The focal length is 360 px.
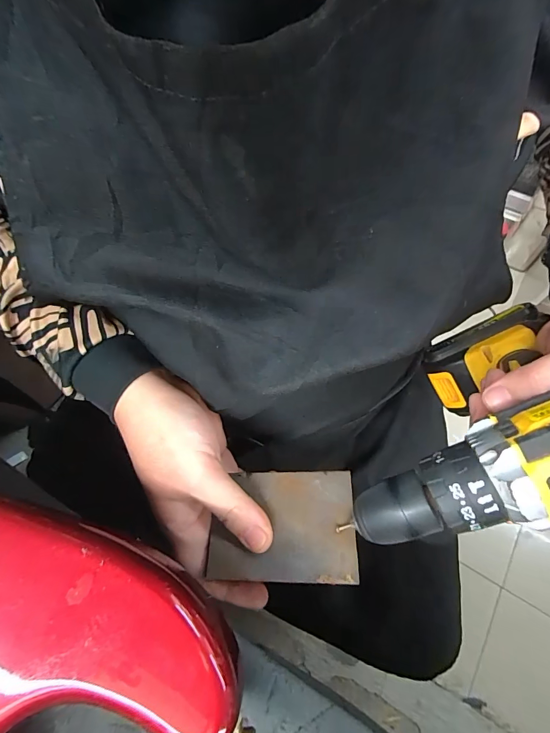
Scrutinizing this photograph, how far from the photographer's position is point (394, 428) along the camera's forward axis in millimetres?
380

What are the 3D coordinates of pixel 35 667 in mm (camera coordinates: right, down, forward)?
(-100, 126, 150)

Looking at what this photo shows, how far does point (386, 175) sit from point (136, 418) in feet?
0.684

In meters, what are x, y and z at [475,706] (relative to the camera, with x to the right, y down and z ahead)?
(0.423, 0.715, 0.753)

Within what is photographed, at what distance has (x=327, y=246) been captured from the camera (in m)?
0.205

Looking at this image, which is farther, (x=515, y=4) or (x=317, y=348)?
(x=317, y=348)

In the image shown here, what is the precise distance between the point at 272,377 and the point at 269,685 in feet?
0.540

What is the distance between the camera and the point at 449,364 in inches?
13.01

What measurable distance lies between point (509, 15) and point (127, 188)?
0.179 meters

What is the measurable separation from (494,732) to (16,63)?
1190mm

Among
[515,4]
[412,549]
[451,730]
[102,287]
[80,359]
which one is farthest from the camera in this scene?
[451,730]

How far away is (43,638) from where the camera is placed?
15.4 cm

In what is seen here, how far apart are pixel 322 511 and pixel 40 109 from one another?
0.876 ft

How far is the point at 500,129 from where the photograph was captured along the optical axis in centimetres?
16.2

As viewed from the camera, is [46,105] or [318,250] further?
[318,250]

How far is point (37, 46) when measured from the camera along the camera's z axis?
0.140 metres

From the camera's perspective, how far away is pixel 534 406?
0.202 metres

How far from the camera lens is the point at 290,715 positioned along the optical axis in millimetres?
178

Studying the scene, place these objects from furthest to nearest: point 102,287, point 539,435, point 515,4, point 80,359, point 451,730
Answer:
point 451,730
point 80,359
point 102,287
point 539,435
point 515,4

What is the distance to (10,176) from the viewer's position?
175 mm

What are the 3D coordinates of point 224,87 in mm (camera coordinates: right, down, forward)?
(-15, -86, 110)

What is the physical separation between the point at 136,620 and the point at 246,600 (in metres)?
0.115

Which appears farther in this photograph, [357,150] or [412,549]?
[412,549]
